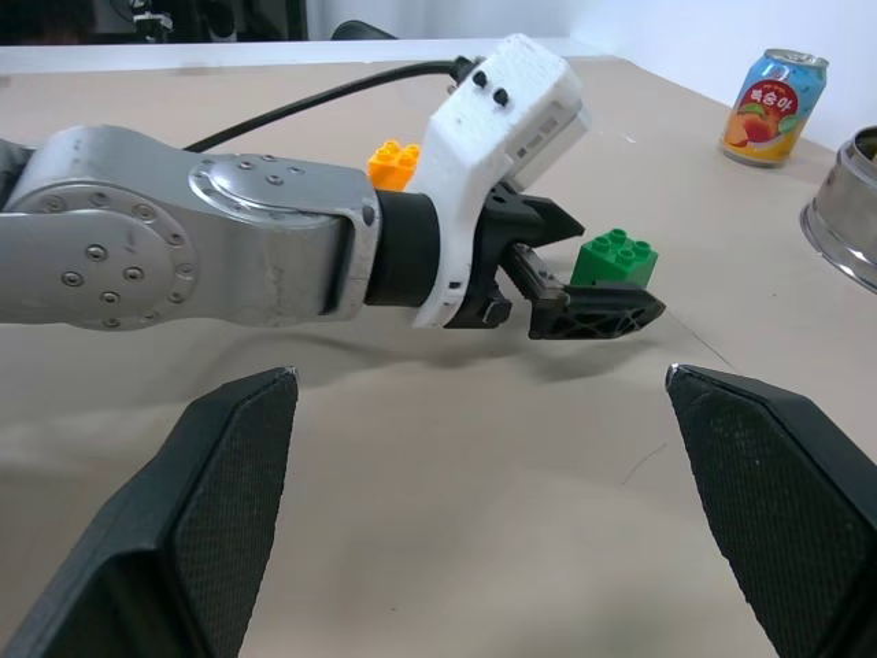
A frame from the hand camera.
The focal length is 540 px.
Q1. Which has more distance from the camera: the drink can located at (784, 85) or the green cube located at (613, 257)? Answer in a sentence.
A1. The drink can lies farther out.

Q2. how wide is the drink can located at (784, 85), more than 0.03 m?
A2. Yes

